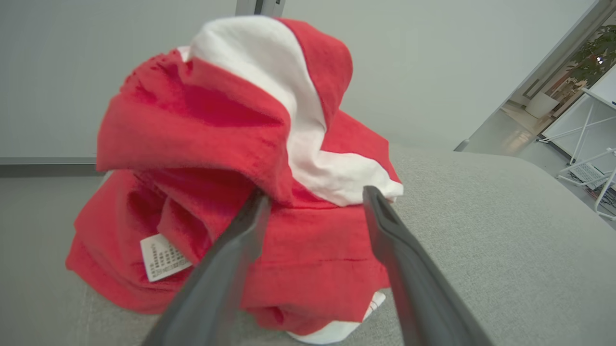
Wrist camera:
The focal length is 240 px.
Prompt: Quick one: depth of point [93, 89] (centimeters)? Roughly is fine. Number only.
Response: 42

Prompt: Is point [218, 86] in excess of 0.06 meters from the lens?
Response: yep

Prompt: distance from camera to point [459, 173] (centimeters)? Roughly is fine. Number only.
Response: 44

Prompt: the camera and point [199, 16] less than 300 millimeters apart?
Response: nope

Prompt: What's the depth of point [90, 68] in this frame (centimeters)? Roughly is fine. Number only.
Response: 40

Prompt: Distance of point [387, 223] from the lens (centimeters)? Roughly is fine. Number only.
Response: 8

